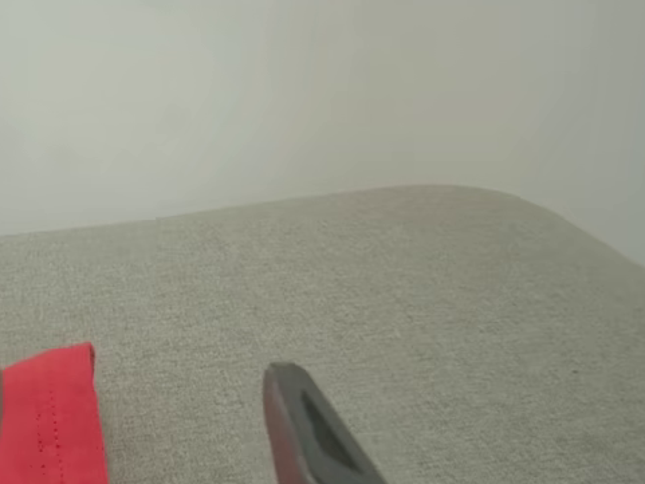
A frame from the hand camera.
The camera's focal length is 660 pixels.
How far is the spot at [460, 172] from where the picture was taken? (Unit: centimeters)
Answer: about 63.6 cm
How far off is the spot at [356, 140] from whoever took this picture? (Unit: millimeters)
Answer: about 589 mm
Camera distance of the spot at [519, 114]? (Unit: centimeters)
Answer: about 63.5 cm
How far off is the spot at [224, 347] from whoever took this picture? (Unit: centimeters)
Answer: about 26.0 cm
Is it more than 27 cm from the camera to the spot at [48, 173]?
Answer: yes
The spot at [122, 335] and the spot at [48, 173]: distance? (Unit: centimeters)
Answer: about 29.0 cm
